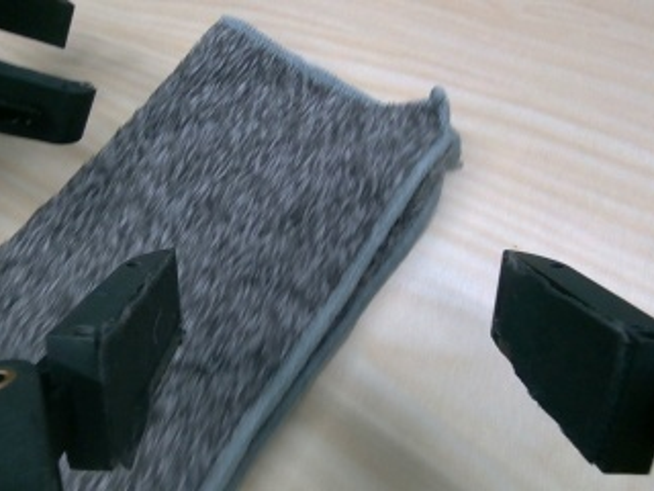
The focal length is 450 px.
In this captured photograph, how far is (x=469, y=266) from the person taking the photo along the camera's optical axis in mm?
161

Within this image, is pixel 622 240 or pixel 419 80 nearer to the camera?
pixel 622 240

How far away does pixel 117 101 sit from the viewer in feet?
0.70

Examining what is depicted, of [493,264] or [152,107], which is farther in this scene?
[152,107]

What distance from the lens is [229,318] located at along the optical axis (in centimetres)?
15.2

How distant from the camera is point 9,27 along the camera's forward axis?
19.9 cm

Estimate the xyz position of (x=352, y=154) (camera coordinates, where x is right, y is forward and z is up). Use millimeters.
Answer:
(9, 172, 35)

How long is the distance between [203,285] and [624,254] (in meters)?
0.15

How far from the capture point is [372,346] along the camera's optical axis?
0.490 ft

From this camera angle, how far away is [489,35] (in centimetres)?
21.9

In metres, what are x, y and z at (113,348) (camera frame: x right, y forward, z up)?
(-0.032, 0.065, -0.016)

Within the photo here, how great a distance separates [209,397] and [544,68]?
19.8cm

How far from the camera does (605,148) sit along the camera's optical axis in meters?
0.18

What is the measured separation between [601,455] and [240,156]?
15.2cm

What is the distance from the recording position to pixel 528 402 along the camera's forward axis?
0.456ft

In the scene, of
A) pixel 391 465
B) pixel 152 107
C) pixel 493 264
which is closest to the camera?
pixel 391 465

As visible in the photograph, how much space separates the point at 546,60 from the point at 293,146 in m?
0.12
